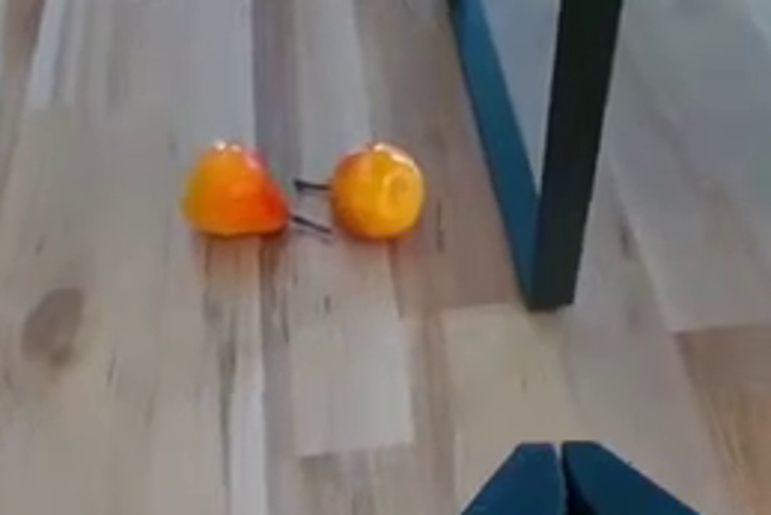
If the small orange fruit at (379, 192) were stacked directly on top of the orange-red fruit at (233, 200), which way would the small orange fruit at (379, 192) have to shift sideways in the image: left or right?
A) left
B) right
A) left
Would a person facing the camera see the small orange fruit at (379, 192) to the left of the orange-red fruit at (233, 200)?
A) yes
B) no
A) yes
